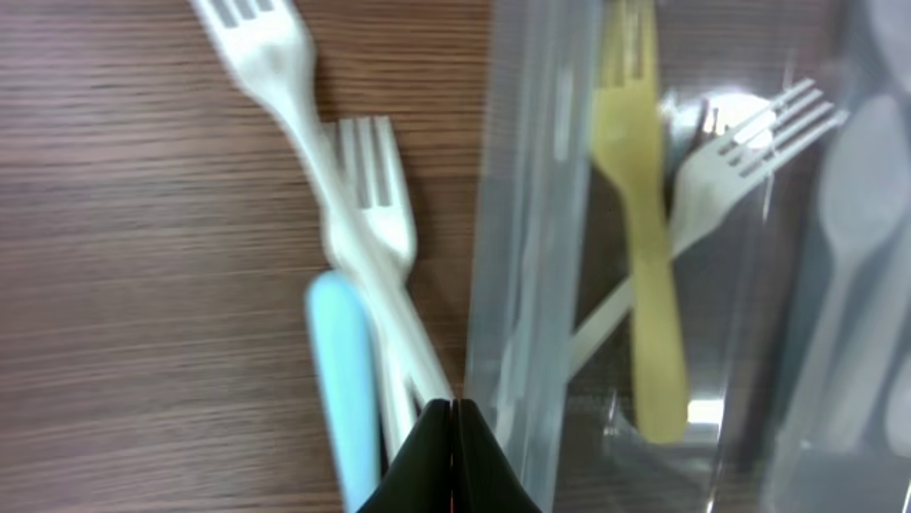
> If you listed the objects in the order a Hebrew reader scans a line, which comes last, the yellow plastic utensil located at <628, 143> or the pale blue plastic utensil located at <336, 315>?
The pale blue plastic utensil.
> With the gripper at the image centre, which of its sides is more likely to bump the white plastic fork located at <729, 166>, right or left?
Right.
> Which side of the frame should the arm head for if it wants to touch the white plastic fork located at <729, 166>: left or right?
Right.
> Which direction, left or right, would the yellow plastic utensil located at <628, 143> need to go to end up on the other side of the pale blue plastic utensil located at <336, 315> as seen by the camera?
Left.
